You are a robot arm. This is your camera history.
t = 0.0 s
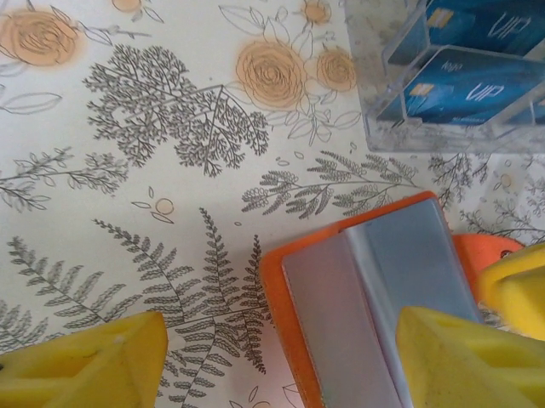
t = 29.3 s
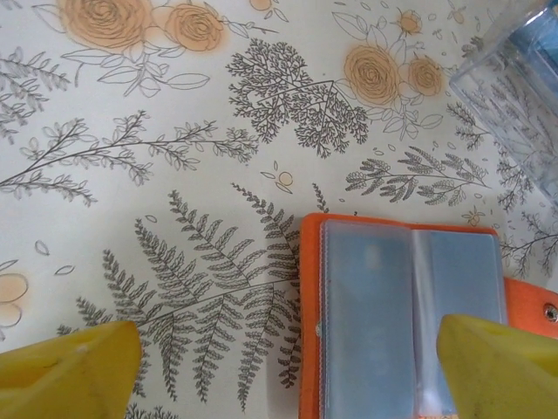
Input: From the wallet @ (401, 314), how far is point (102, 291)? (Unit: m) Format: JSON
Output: {"estimate_m": 0.137}
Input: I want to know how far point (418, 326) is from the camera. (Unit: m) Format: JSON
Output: {"estimate_m": 0.175}
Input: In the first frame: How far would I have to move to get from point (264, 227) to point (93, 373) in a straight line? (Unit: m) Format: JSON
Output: {"estimate_m": 0.105}
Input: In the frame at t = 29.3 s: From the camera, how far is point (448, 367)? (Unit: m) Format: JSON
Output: {"estimate_m": 0.089}
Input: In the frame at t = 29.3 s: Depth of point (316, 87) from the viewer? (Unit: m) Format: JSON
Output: {"estimate_m": 0.192}
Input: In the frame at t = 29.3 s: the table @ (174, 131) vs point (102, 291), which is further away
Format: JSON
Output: {"estimate": "table @ (174, 131)"}
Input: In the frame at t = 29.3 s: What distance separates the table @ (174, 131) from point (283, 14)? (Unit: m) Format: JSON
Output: {"estimate_m": 0.096}
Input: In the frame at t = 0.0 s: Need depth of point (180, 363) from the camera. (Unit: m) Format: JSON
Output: {"estimate_m": 0.136}
